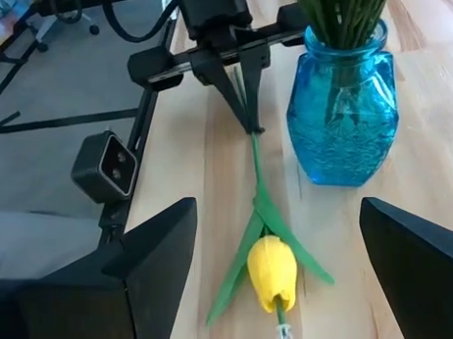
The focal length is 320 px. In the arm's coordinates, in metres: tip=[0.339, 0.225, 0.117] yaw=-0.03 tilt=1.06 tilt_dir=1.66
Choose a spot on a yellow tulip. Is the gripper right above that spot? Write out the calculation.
Yellow tulip: at (274, 270)
Where the gripper would land: (312, 312)
Error right in the picture ≈ -0.019 m
Error up in the picture ≈ 0.015 m
Picture right, in the arm's axes = (cos(yaw), sin(yaw)) = (cos(-0.03), sin(-0.03)) = (1.000, -0.030)
Picture up, in the arm's axes = (-sin(yaw), cos(yaw)) = (0.030, 1.000)
Move = error right × picture right + error up × picture up = -0.019 × (1.000, -0.030) + 0.015 × (0.030, 1.000) = (-0.019, 0.016) m
New position = tip + move = (0.339, 0.225) + (-0.019, 0.016) = (0.320, 0.241) m
Length of the move = √((-0.019)² + 0.016²) = 0.025 m
Lined up (within 0.02 m)? 0.025 ≥ 0.02, so no
